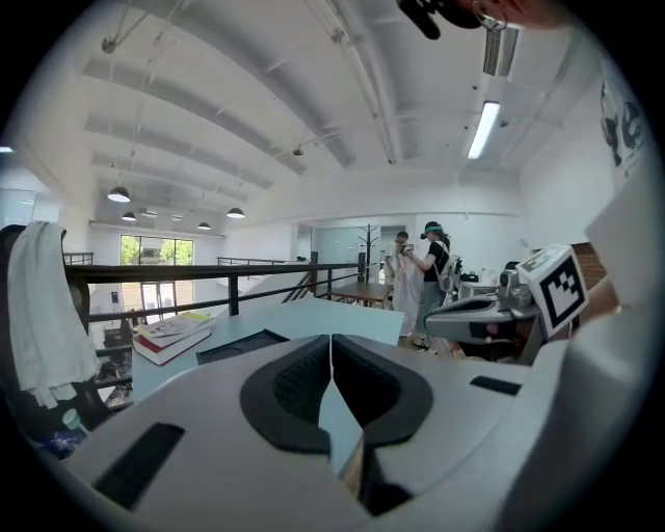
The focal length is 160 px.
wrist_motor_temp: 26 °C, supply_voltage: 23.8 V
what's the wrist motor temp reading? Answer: The wrist motor temperature reads 26 °C.
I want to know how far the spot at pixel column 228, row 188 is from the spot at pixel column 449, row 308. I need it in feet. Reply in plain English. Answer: Close to 21.4 ft.
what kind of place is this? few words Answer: Indoor workspace, upper level with railing
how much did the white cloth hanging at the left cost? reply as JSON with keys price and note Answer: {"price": null, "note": "can't tell the price from a photo"}
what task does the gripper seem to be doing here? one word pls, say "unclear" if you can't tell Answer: Unclear
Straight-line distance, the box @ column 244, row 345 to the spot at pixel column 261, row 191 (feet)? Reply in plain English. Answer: Around 20.5 ft, point to point.
